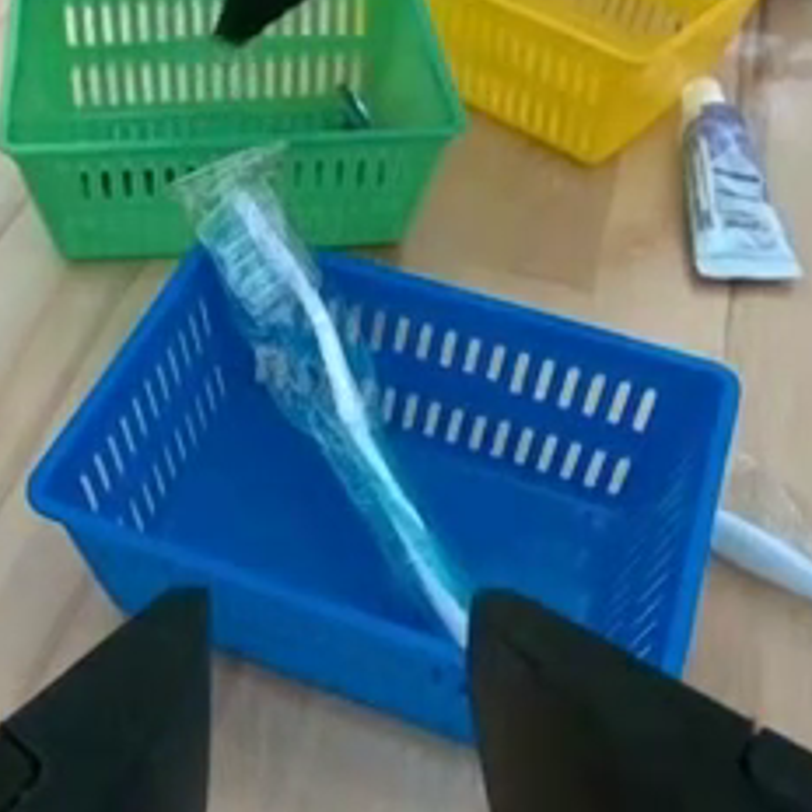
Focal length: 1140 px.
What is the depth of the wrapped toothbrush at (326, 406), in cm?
31.0
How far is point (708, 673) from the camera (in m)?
0.302
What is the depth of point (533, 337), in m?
0.309
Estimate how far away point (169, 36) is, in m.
0.441
